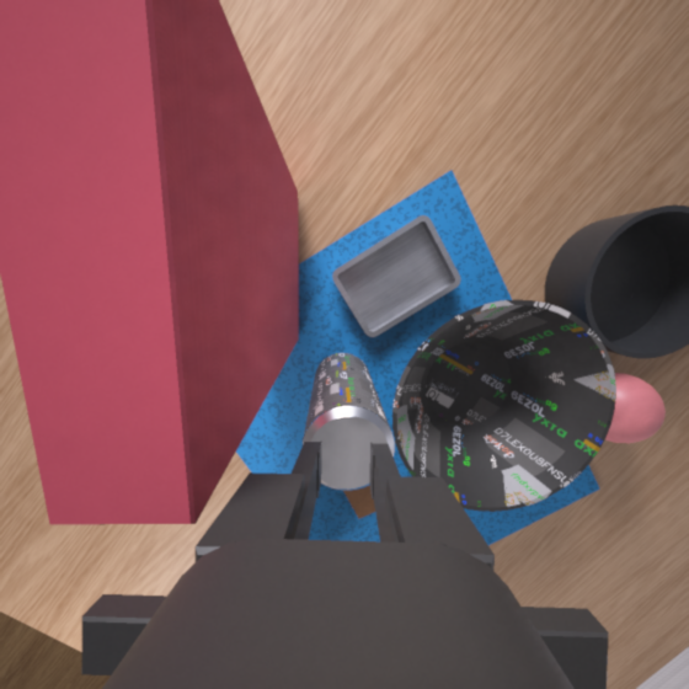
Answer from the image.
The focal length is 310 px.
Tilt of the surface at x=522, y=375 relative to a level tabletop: 54°
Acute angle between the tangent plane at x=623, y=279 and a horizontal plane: 0°
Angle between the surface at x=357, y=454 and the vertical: 90°
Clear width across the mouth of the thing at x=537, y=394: 6.6 in
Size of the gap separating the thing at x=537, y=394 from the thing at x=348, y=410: 0.4 in
